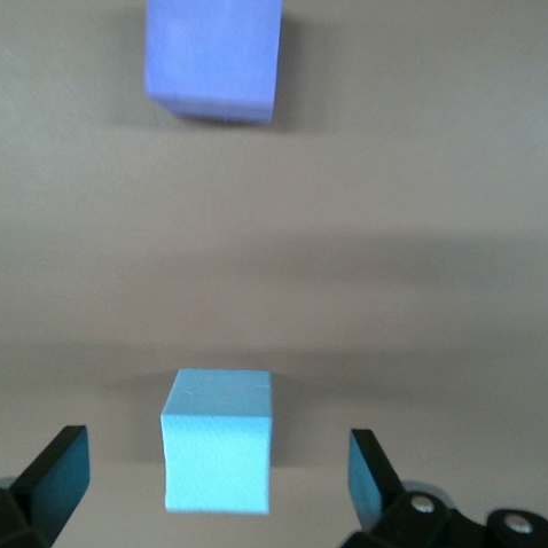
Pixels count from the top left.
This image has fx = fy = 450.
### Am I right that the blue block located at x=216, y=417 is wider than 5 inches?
No

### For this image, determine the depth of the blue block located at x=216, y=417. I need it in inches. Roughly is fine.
Estimated at 9 inches.

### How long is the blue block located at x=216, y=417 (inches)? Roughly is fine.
Best guess, 3 inches.

